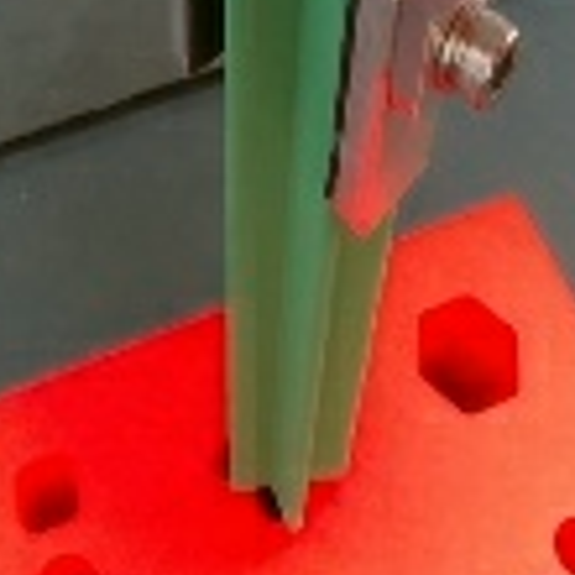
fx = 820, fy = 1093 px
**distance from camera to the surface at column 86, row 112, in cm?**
37.5

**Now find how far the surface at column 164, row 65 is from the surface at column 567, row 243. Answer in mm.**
193

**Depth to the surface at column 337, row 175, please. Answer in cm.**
13.7

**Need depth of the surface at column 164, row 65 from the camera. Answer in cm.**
38.3

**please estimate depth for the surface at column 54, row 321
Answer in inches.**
13.1

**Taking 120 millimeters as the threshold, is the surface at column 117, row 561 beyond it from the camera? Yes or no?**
Yes.

